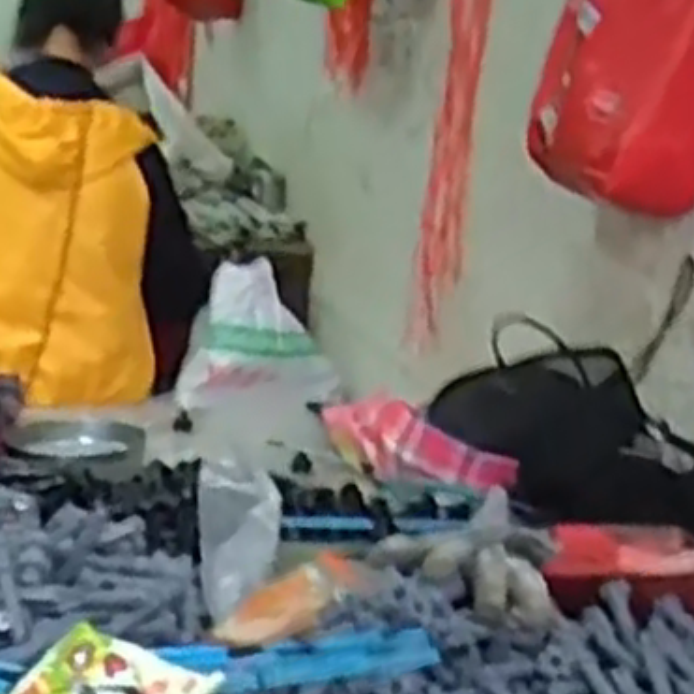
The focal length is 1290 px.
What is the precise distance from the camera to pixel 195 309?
2234mm

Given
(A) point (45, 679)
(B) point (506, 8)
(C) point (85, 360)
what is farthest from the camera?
(C) point (85, 360)

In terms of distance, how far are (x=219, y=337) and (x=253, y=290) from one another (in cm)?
9.8

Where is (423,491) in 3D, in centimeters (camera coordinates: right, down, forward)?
(7.1, 13.3, 118.4)

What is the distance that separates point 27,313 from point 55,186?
0.211m

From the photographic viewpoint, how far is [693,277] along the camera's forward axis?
1312 mm

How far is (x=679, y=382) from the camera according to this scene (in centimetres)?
136.9

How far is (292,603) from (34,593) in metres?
0.160

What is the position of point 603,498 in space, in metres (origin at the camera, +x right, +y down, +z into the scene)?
(0.213, 0.126, 1.065)

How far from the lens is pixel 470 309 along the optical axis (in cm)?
184.2

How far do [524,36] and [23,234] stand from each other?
2.683ft

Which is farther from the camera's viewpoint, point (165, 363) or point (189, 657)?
point (165, 363)

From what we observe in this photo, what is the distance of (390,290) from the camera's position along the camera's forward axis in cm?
222.0

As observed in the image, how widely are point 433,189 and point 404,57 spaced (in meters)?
0.302

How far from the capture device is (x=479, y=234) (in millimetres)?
1819

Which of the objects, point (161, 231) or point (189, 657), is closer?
point (189, 657)

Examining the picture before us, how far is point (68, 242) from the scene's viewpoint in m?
2.007

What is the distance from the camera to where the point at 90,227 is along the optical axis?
6.626ft

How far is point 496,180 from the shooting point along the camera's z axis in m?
1.766

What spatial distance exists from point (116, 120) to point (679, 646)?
55.88 inches

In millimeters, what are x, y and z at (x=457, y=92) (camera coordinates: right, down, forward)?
(160, -368, 1868)

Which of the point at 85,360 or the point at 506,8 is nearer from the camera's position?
the point at 506,8

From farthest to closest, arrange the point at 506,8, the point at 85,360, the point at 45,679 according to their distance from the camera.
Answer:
the point at 85,360 → the point at 506,8 → the point at 45,679
